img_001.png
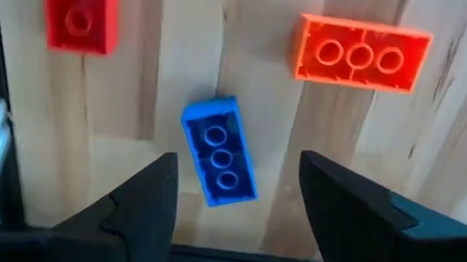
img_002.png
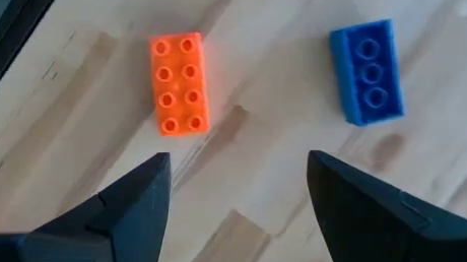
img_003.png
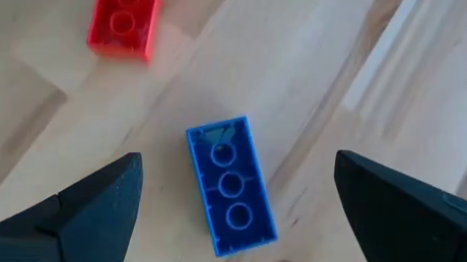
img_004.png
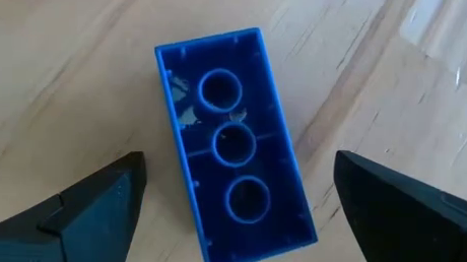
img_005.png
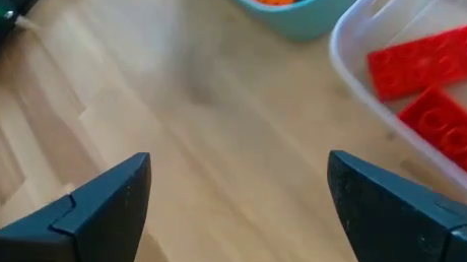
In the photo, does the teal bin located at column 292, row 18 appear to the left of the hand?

no

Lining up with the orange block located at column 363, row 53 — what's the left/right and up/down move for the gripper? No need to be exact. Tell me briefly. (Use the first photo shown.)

67 mm to the right and 23 mm up, roughly.

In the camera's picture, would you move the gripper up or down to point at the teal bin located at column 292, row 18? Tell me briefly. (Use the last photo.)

Up, toward the teal bin located at column 292, row 18.

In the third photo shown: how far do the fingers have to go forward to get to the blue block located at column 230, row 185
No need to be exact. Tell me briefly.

47 mm.

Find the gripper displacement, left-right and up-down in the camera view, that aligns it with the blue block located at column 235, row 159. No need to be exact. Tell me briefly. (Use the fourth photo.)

About 4 mm to the left and 11 mm up.

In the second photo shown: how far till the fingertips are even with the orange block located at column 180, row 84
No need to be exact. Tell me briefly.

104 mm more.

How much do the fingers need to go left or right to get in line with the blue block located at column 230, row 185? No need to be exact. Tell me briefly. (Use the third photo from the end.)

About 1 mm to the left.

